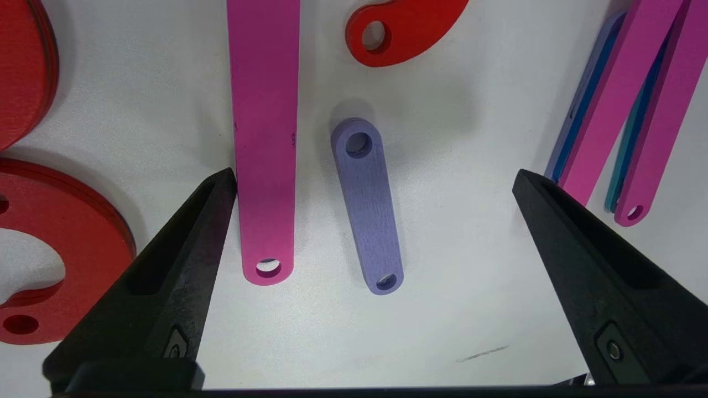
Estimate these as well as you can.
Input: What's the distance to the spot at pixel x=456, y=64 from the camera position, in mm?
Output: Roughly 132 mm from the viewpoint.
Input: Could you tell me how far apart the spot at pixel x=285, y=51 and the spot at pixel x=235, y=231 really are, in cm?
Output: It's about 7.1 cm.
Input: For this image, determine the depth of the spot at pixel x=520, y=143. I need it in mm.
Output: I'd say 158 mm.
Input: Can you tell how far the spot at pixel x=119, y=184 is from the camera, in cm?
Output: About 11.9 cm.
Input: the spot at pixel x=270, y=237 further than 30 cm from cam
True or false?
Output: False.
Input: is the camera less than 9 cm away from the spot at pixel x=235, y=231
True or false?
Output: False.
